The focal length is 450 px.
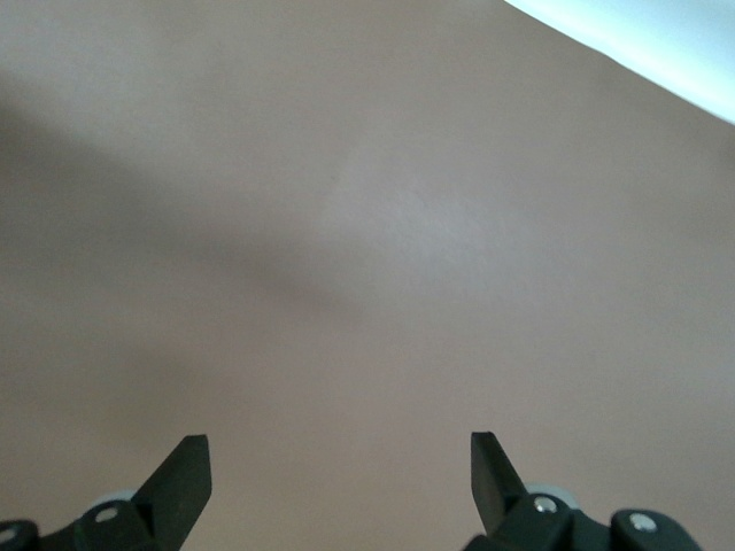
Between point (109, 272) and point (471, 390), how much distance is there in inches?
19.49

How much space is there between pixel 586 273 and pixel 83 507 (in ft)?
2.444

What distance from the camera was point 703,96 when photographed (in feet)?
1.783

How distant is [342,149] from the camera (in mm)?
549

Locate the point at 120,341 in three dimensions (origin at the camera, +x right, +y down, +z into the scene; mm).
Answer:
(-325, 83, 573)

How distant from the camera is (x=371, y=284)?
57.4 centimetres

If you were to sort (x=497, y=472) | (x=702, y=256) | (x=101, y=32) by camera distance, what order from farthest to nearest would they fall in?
(x=702, y=256)
(x=101, y=32)
(x=497, y=472)

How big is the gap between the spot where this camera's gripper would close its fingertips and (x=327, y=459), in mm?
483

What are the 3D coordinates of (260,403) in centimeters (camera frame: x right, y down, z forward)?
(-14.7, 16.9, 59.2)

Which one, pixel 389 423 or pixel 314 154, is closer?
pixel 314 154

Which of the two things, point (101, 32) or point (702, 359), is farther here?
point (702, 359)

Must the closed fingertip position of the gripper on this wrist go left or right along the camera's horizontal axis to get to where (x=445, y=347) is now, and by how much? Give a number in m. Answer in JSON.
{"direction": "right", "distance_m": 0.109}

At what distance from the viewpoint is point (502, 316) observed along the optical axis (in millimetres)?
584

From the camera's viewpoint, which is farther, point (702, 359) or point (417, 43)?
point (702, 359)

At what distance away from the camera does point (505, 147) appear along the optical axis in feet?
1.813

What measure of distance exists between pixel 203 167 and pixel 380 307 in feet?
0.925

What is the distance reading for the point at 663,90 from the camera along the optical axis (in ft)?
1.793

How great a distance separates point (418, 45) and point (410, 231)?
0.224 m

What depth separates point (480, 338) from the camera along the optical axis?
0.587 metres

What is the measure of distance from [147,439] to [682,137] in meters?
0.799

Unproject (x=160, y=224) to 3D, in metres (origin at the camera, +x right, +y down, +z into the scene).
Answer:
(-0.264, -0.066, 0.555)

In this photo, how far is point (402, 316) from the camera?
58.1cm

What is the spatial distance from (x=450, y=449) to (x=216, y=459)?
320 millimetres

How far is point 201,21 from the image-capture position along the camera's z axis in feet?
1.717

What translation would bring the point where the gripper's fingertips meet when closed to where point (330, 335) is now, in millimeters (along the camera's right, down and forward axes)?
(-42, 17, 418)

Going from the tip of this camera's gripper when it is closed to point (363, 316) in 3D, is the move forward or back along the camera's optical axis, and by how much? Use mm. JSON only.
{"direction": "forward", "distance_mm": 416}

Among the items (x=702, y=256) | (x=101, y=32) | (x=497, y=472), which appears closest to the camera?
(x=497, y=472)
